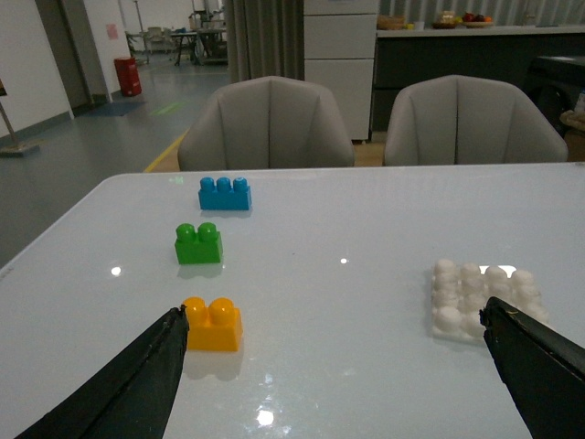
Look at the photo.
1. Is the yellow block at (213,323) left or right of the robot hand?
left
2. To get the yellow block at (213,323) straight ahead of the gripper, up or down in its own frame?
down
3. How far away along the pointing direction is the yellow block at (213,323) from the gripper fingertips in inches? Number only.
8.3
